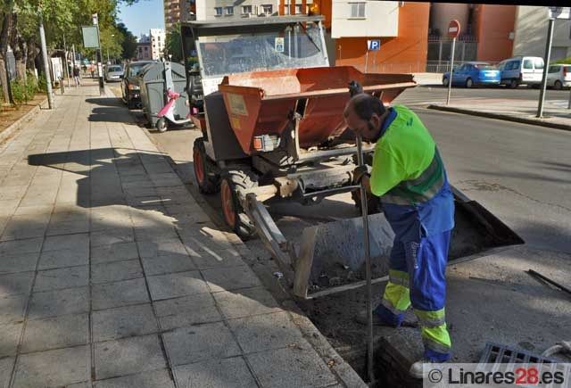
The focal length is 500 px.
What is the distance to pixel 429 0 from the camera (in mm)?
1908

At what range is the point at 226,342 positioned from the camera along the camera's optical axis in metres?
3.24

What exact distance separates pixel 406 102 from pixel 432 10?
28.6 meters

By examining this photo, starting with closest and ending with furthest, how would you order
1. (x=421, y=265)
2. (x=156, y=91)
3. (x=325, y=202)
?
(x=421, y=265) < (x=325, y=202) < (x=156, y=91)

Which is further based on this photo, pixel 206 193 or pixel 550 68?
pixel 550 68

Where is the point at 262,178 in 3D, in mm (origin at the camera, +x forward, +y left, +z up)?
(5832, 266, 177)

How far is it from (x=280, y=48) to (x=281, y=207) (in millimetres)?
2083

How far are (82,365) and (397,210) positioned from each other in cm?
215

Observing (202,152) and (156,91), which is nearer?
(202,152)

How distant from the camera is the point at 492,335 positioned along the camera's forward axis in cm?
358

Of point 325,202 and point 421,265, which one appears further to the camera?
point 325,202

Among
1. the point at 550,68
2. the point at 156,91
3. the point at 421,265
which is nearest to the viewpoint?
the point at 421,265

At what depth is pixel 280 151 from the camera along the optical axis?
5.30 m

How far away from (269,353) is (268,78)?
3.76 m

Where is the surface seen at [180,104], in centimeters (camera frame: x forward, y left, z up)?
(1467, 308, 263)

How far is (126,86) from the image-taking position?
21031 millimetres

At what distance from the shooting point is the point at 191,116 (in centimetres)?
698

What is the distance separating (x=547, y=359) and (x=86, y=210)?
5.32 m

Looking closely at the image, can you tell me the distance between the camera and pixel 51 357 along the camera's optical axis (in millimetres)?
3105

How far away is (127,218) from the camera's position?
5.96m

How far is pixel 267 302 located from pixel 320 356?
812 millimetres

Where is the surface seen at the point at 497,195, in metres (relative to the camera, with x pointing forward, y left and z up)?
(7.01, -2.98, -0.03)

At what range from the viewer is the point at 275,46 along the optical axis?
253 inches
